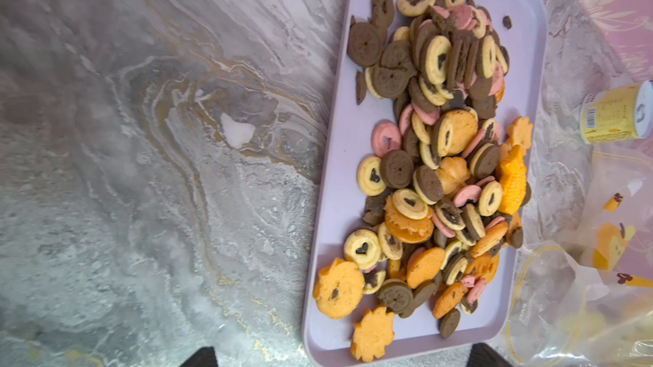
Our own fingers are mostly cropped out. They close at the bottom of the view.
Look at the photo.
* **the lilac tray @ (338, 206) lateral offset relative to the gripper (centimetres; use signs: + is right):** -0.5
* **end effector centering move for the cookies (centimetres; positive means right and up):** [7.5, 1.9]
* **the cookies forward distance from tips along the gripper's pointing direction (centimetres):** 15.9
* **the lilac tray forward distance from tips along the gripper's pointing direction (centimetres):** 12.3
